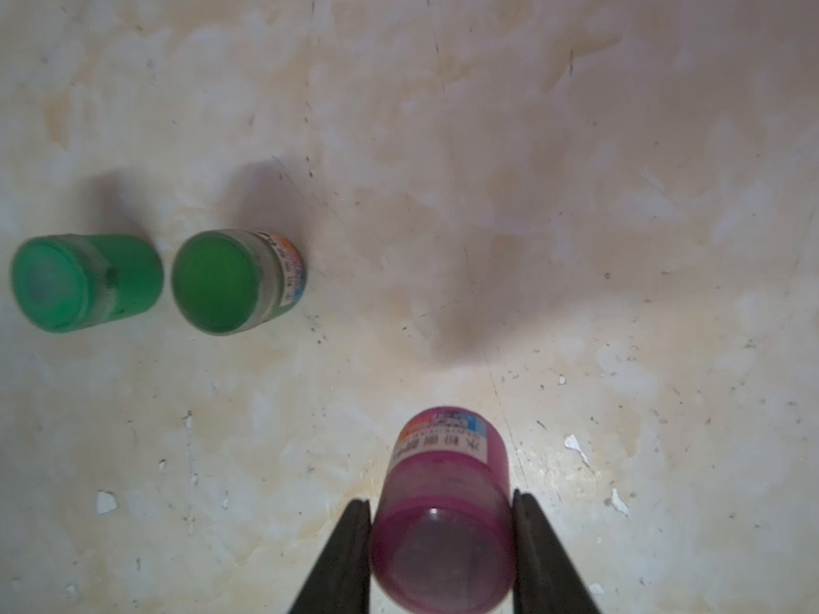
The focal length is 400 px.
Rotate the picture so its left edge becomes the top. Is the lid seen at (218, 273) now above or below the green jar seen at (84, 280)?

below

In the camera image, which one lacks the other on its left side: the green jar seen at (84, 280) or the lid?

the green jar

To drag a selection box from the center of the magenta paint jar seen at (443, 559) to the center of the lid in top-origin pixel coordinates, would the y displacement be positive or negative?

negative

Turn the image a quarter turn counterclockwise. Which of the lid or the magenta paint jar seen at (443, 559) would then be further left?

the lid

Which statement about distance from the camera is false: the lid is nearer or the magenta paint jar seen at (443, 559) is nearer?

the lid is nearer

